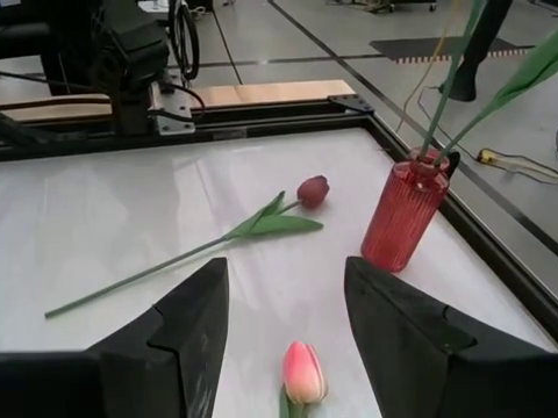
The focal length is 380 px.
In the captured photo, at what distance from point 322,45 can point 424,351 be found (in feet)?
12.03

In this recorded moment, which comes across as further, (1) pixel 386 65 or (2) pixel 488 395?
(1) pixel 386 65

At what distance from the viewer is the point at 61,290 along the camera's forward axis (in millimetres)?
343

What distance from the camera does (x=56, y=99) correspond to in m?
0.57

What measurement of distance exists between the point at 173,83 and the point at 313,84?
0.877ft

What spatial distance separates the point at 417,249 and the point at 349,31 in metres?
3.81

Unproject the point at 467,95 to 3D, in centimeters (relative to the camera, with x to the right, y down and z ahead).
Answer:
(136.0, -82.1, 281.6)

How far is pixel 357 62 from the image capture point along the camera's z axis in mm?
3204

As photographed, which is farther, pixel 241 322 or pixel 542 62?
pixel 241 322

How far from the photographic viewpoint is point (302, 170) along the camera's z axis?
530 millimetres

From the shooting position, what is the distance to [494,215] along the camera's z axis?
1.90 metres

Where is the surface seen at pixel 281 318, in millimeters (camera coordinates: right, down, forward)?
(2, 103, 353)

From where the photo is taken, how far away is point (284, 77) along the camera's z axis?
282.8cm

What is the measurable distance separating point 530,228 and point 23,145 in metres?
2.08

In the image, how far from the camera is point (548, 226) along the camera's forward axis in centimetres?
189.0

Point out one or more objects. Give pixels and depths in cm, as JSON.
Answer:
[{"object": "pink tulip", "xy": [303, 372], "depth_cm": 28.2}]

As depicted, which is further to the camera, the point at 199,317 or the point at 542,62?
the point at 542,62

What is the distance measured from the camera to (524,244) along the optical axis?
1772 millimetres
